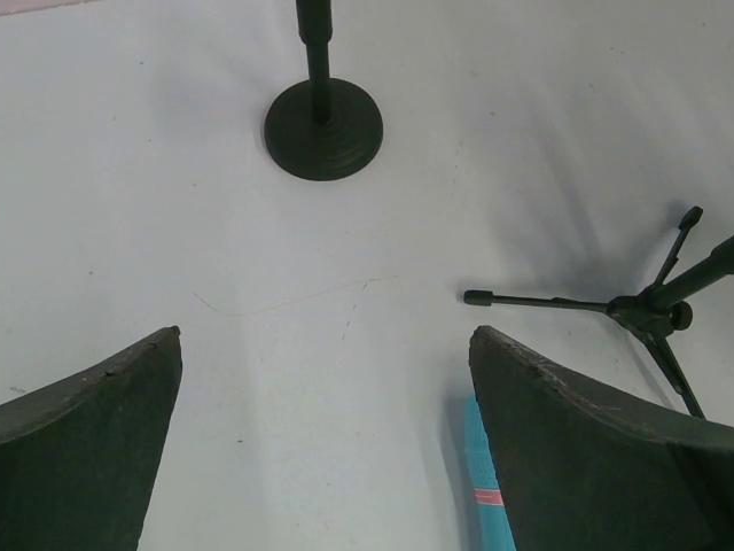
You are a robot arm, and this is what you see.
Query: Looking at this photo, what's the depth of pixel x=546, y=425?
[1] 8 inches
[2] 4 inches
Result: [2] 4 inches
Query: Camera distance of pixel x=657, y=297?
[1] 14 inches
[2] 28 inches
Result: [1] 14 inches
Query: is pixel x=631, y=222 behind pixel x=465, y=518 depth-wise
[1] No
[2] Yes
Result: [2] Yes
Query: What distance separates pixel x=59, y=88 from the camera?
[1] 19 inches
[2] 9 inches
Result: [1] 19 inches
